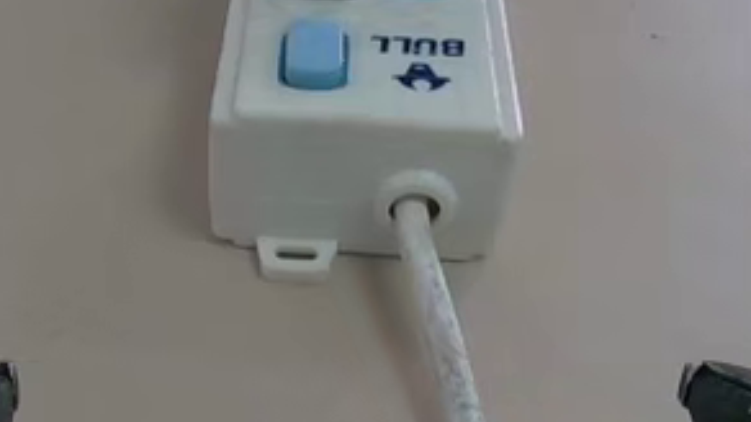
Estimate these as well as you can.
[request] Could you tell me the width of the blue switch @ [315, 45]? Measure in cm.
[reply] roughly 1.2cm
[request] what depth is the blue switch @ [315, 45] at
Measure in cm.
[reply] roughly 18.6cm
